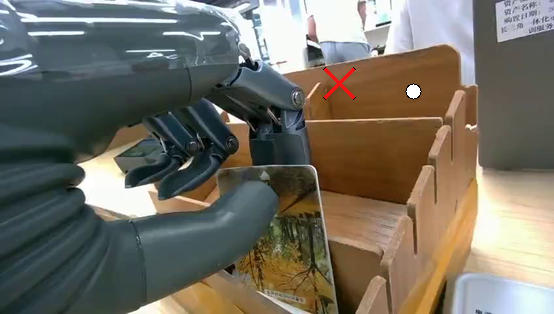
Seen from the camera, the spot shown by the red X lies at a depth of 23.1 cm.
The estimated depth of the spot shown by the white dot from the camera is 19.9 cm.
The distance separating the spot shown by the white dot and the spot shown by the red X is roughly 5.8 cm.
